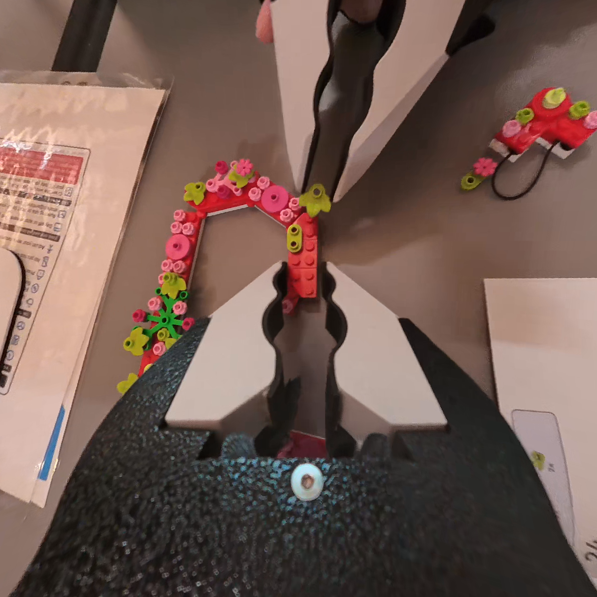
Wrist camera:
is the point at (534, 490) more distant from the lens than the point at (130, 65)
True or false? false
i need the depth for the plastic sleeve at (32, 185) 210mm
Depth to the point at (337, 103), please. 167mm
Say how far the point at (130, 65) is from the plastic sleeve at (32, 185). 118mm
